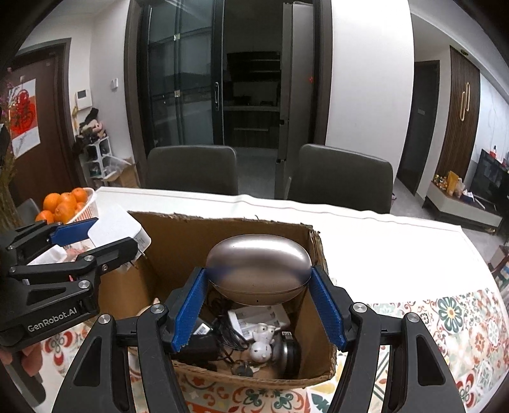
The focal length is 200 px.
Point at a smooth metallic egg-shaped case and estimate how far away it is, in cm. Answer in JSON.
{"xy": [258, 268], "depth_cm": 10.0}
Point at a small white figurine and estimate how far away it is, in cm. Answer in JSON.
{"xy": [262, 345], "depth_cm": 19.5}
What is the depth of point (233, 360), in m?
0.198
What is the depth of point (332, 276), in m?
0.319
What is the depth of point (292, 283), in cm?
10.3
